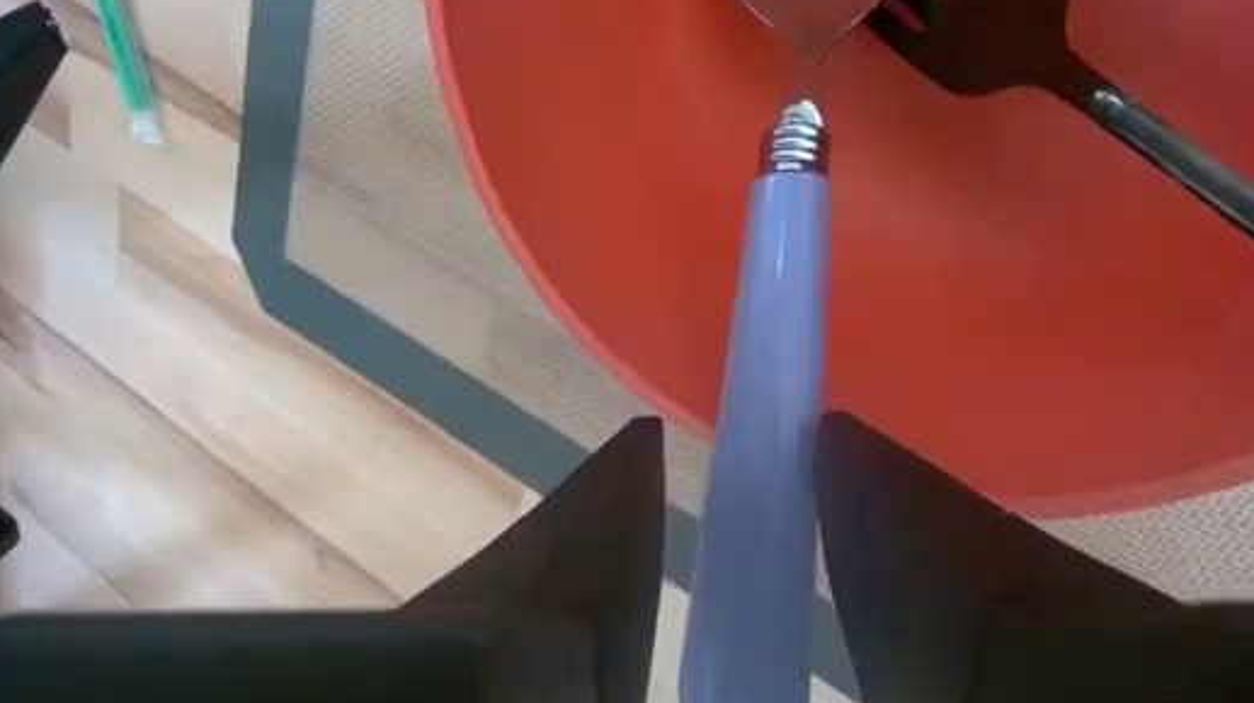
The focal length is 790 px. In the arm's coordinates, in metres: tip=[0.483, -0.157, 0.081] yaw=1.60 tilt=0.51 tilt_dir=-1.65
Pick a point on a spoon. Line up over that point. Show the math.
Spoon: at (767, 357)
Spot straight below the gripper: (745, 446)
Error right in the picture ≈ 0.002 m
Error up in the picture ≈ 0.013 m
Picture right, in the arm's axes = (cos(yaw), sin(yaw)) = (cos(1.60), sin(1.60)) = (-0.029, 1.000)
Picture up, in the arm's axes = (-sin(yaw), cos(yaw)) = (-1.000, -0.029)
Move = error right · picture right + error up · picture up = 0.002 · (-0.029, 1.000) + 0.013 · (-1.000, -0.029) = (-0.013, 0.002) m
Target = tip + move = (0.483, -0.157) + (-0.013, 0.002) = (0.470, -0.155) m
Length of the move = √((-0.013)² + 0.002²) = 0.013 m
Lined up before the move (within 0.02 m)? 0.013 < 0.02, so yes
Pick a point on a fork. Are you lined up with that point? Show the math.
Fork: at (1163, 127)
Spot straight below the gripper: (745, 446)
Error right in the picture ≈ 0.044 m
Error up in the picture ≈ 0.044 m
Picture right, in the arm's axes = (cos(yaw), sin(yaw)) = (cos(1.60), sin(1.60)) = (-0.029, 1.000)
Picture up, in the arm's axes = (-sin(yaw), cos(yaw)) = (-1.000, -0.029)
Move = error right · picture right + error up · picture up = 0.044 · (-0.029, 1.000) + 0.044 · (-1.000, -0.029) = (-0.045, 0.043) m
Target = tip + move = (0.483, -0.157) + (-0.045, 0.043) = (0.438, -0.114) m
Length of the move = √((-0.045)² + 0.043²) = 0.062 m
Lined up (within 0.02 m)? 0.062 ≥ 0.02, so no
